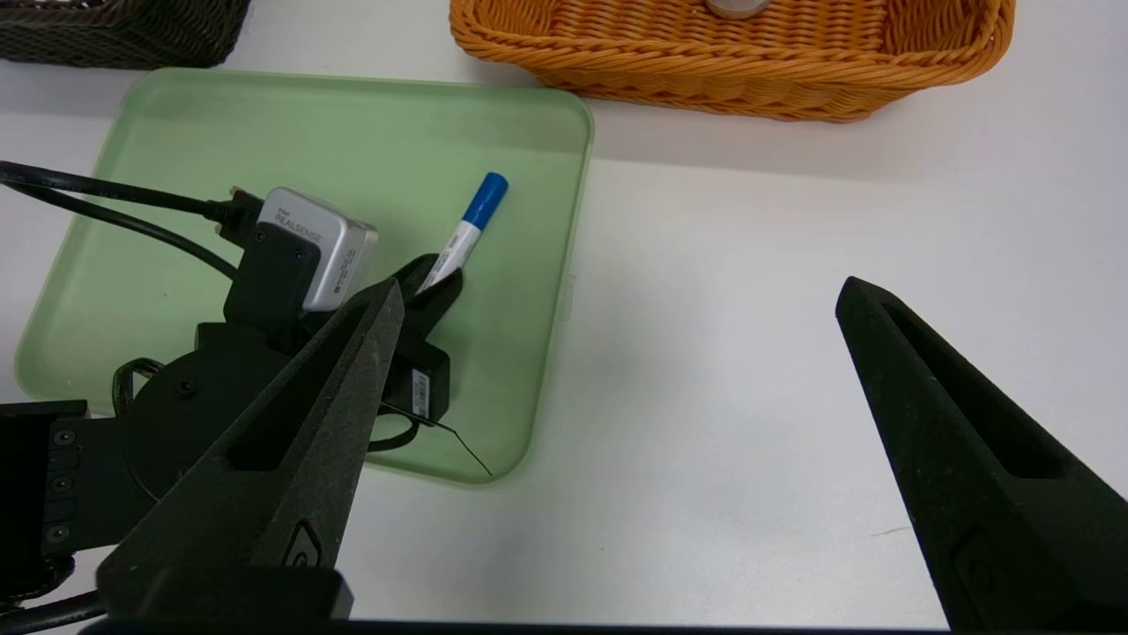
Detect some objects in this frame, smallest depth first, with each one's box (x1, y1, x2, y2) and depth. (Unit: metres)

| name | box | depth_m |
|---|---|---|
| orange wicker basket | [450, 0, 1015, 122] | 0.290 |
| green plastic tray | [16, 69, 593, 483] | 0.411 |

